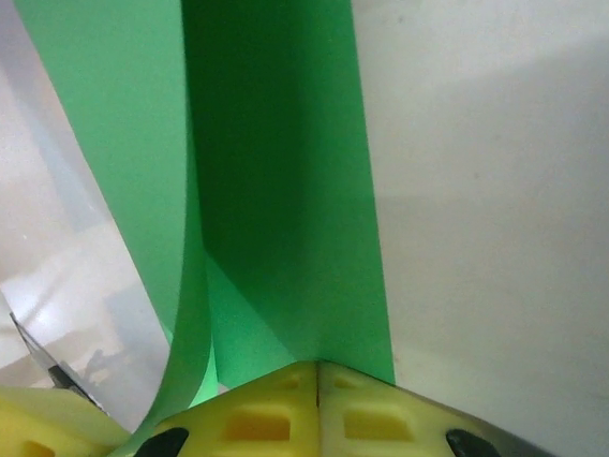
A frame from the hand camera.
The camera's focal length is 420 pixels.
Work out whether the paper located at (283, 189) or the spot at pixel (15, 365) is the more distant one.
The spot at pixel (15, 365).

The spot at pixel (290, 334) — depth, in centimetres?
Roughly 9.4 centimeters.

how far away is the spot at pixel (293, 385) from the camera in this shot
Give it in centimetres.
Roughly 7.9 centimeters.

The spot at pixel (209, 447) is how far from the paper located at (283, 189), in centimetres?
Roughly 4.3 centimeters.

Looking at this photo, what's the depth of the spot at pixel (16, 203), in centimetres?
Roughly 26.4 centimeters.

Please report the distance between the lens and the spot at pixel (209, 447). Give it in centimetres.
Roughly 6.0 centimeters.

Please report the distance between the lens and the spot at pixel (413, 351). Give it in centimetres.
Roughly 7.1 centimeters.

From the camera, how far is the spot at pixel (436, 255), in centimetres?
Roughly 6.0 centimeters.

